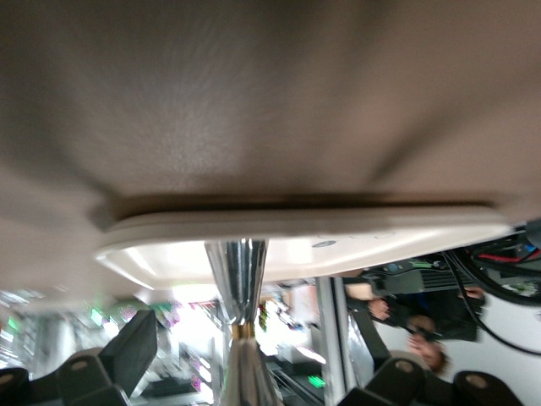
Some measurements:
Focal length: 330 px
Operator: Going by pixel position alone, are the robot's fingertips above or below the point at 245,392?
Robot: above
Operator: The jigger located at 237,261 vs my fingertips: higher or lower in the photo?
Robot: higher
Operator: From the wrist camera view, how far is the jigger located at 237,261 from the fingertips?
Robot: 37 mm
